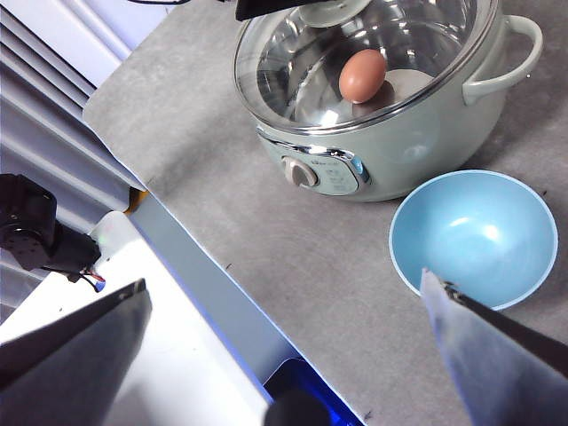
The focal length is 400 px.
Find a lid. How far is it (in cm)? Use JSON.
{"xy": [293, 62], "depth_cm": 45.1}
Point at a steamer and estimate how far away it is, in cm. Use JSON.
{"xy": [390, 143], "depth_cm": 31.8}
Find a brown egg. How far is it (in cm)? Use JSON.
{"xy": [363, 74], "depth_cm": 39.5}
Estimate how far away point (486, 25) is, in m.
0.295
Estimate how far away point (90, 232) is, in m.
0.609
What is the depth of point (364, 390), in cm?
34.6
